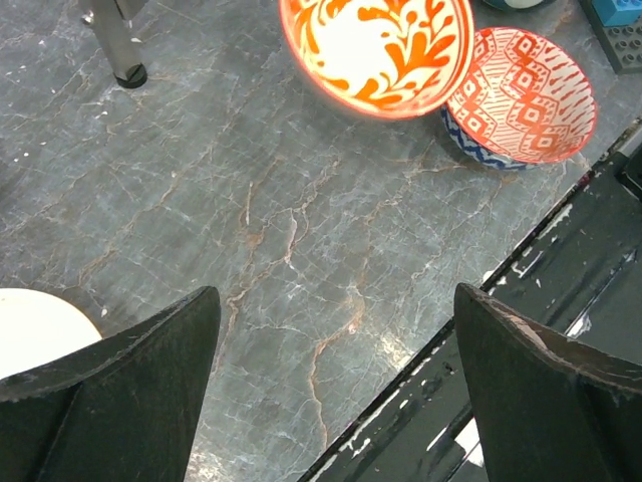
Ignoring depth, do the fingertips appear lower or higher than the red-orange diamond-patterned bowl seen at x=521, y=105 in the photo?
lower
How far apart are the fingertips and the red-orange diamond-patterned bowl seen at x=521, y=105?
28.8 cm
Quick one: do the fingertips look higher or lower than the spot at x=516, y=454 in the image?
higher
